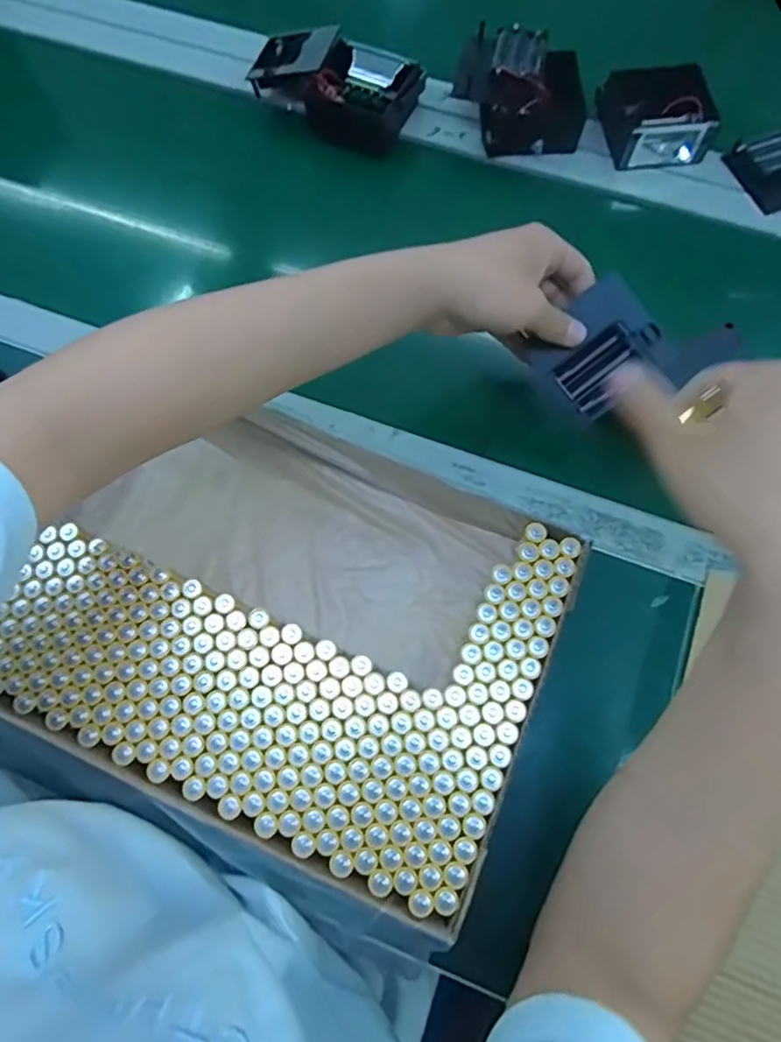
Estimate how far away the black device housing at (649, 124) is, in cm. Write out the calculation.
Endpoints: (597, 117), (719, 117)
True size ≈ 11.7 cm
Size in pixels = 719 − 597 = 122 px
Focal length ≈ 570 px
Depth = focal length × true size ÷ size in pixels = 570 × 11.7 ÷ 122 = 54.7 cm
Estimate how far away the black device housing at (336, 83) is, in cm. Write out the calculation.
Endpoints: (261, 50), (408, 120)
True size ≈ 16.2 cm
Size in pixels = √((408 − 261)² + (120 − 50)²) = 163 px
Depth = focal length × true size ÷ size in pixels = 570 × 16.2 ÷ 163 = 56.7 cm
